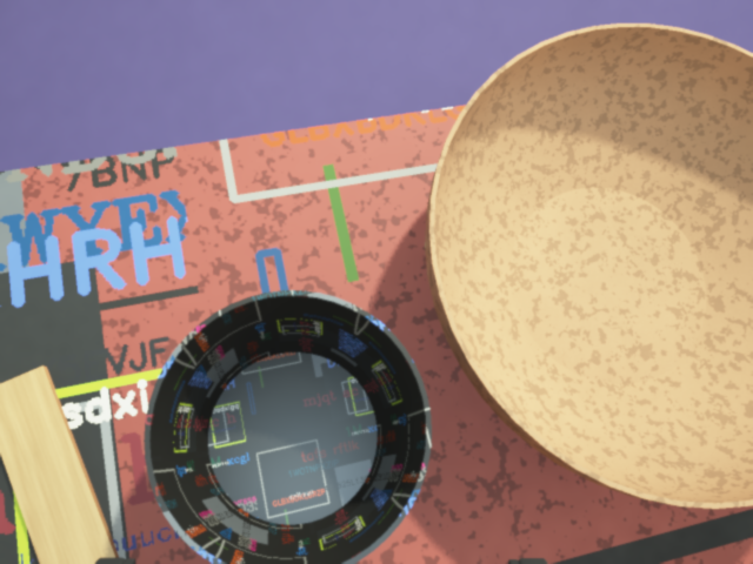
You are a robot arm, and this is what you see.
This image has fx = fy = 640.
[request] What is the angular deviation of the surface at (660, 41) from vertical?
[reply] 4°
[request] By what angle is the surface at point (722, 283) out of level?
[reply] 27°
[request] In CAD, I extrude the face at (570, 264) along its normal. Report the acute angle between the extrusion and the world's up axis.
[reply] 0°
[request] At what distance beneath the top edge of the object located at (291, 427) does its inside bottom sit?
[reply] 2 inches
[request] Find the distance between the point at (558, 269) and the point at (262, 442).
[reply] 5 inches
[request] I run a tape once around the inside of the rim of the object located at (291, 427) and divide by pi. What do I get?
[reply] 3 inches
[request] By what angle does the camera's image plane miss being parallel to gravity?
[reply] 73°
